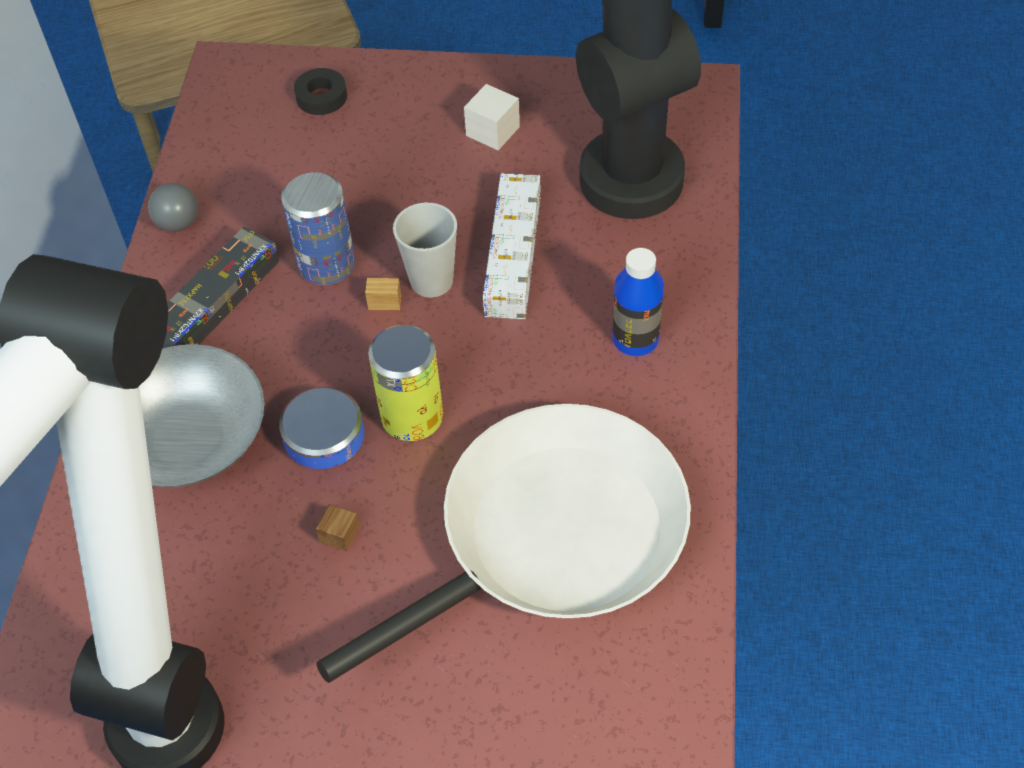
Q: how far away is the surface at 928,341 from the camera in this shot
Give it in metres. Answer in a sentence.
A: In this image, the depth of the surface at 928,341 is roughly 2.64 metres.
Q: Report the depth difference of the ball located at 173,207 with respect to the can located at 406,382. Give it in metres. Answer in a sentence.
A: The difference in camera distance, the ball located at 173,207 minus the can located at 406,382, is 0.23 metres.
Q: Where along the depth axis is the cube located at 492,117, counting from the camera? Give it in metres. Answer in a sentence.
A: The cube located at 492,117 lies at roughly 1.68 metres from the camera.
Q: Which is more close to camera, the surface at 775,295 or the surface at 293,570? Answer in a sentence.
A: Between the surface at 293,570 and the surface at 775,295, the nearer to the camera turns out to be the surface at 293,570.
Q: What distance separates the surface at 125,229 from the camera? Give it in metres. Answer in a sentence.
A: From the lens, the surface at 125,229 is about 2.87 metres away.
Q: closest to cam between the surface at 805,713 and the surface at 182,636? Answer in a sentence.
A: The surface at 805,713 and the surface at 182,636 differ in depth, and the closer of them is the surface at 182,636.
